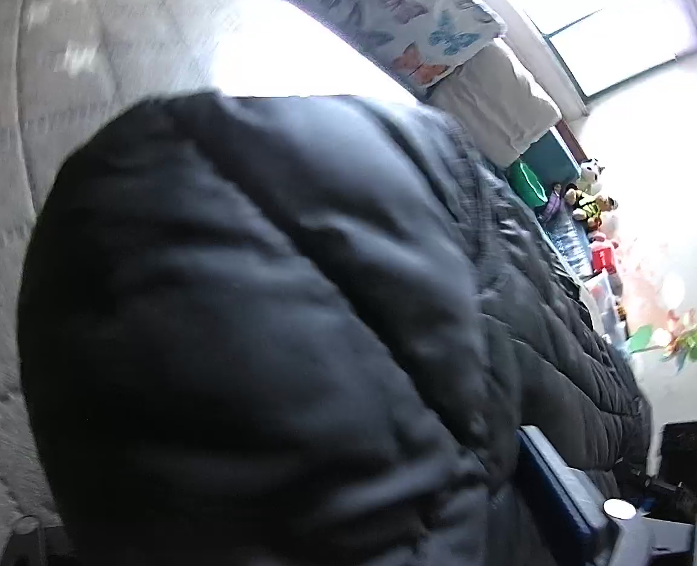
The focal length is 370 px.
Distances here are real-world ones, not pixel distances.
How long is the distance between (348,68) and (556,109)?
6.351ft

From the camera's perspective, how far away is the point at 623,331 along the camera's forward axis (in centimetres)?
155.2

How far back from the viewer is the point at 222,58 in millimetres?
240

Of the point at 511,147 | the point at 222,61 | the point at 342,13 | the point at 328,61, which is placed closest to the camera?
the point at 222,61

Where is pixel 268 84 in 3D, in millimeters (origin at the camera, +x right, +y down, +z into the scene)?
(-64, -159, 261)

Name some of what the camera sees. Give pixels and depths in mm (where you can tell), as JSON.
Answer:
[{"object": "white pillow", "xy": [501, 101], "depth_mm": 1643}, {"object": "black puffer jacket", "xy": [259, 367]}]

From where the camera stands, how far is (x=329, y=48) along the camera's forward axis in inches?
14.48

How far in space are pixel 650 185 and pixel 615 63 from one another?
4.040 feet

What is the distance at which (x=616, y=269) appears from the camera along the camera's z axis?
176.8 cm

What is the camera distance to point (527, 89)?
158.7 centimetres

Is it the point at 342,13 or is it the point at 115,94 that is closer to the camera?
the point at 115,94

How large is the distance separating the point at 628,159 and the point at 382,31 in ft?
6.382

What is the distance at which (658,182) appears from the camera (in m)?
1.759

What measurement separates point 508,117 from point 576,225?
35.29 inches

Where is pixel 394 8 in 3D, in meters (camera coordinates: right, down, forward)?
(0.172, -1.202, 1.274)

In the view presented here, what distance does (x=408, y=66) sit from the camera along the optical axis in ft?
4.897

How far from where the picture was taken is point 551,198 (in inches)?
84.08

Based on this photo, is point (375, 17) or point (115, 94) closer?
point (115, 94)
